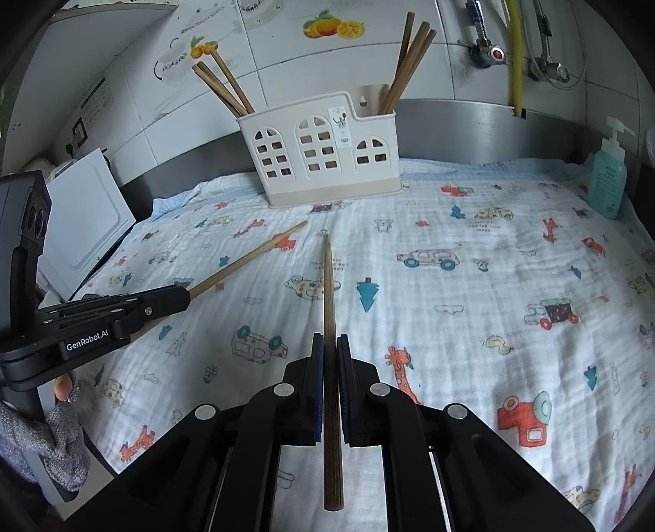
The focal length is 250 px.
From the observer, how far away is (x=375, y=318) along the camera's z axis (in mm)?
178

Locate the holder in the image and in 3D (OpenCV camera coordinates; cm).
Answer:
[319, 152], at (-0.8, -15.3, 27.8)

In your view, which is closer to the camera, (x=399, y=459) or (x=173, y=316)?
(x=399, y=459)

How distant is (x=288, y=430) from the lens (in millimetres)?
65

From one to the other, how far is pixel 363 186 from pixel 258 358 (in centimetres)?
24.0

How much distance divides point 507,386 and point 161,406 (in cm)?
25.0

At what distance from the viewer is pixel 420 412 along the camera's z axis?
0.07 meters

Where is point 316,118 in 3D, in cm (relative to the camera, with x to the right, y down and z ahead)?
(-1.2, -18.2, 24.6)

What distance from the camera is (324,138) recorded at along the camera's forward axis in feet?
0.86

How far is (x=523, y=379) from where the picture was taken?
4.43 inches

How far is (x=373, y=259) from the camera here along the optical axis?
0.22 metres

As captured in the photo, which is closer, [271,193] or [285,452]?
[285,452]

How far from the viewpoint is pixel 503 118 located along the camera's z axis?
0.925ft

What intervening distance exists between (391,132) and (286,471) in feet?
1.08

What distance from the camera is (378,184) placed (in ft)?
0.99

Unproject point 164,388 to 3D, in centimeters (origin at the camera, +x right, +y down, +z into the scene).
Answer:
(-13.6, 9.2, 16.5)

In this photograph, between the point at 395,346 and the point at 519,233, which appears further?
the point at 519,233

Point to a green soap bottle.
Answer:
[608, 184]

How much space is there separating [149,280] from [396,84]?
394 millimetres

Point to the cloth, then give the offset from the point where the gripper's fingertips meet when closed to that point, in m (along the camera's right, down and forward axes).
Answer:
[471,295], offset (0.110, -0.024, 0.042)
